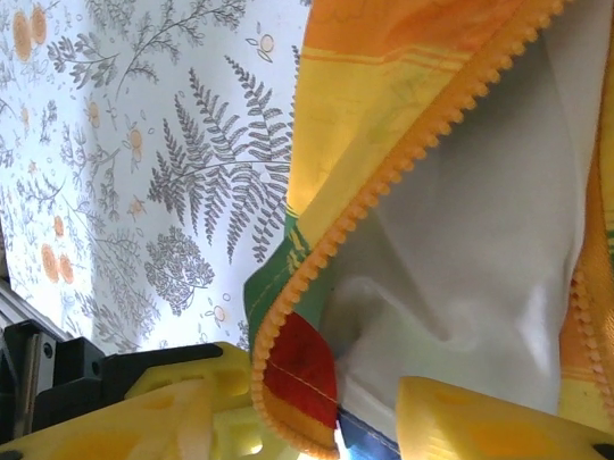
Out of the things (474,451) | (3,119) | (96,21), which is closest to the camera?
(474,451)

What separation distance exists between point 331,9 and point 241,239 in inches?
4.73

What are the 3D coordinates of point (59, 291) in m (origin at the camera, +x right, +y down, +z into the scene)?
(-0.235, 0.058, 0.414)

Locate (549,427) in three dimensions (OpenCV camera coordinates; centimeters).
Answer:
(3.8, 3.1, 6.9)

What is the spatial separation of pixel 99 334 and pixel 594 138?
37.6cm

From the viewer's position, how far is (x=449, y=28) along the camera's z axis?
11.1 cm

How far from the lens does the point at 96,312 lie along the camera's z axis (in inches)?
14.39

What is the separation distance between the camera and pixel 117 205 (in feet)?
1.006

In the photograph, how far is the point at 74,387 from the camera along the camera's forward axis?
13.8cm

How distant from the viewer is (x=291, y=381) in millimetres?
134

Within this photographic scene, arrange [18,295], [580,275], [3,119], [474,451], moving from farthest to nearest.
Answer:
[18,295]
[3,119]
[580,275]
[474,451]

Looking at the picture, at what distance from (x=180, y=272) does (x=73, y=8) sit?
19.9 cm

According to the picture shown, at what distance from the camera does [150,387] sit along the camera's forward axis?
142mm

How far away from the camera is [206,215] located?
0.788 ft

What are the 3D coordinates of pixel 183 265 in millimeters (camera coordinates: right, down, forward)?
(-74, 21, 264)

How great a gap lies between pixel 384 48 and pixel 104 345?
33.9 centimetres

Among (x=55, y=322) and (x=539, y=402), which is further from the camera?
(x=55, y=322)

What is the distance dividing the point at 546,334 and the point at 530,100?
0.061 metres

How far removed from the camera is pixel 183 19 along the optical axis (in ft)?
0.734

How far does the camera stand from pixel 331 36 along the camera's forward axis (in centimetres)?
14.2

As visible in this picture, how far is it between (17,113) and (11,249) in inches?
6.75

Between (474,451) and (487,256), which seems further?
(487,256)

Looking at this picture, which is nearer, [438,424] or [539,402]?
[438,424]
